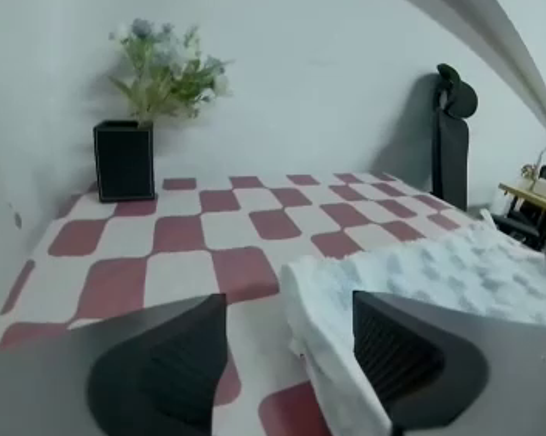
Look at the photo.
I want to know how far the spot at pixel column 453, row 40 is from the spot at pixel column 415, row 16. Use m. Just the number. 0.273
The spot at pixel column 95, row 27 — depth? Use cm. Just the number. 29.8
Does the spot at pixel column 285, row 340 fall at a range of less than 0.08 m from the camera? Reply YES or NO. NO
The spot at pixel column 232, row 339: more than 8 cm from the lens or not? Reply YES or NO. YES
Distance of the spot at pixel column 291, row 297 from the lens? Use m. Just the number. 0.176
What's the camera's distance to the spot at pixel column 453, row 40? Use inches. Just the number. 23.2
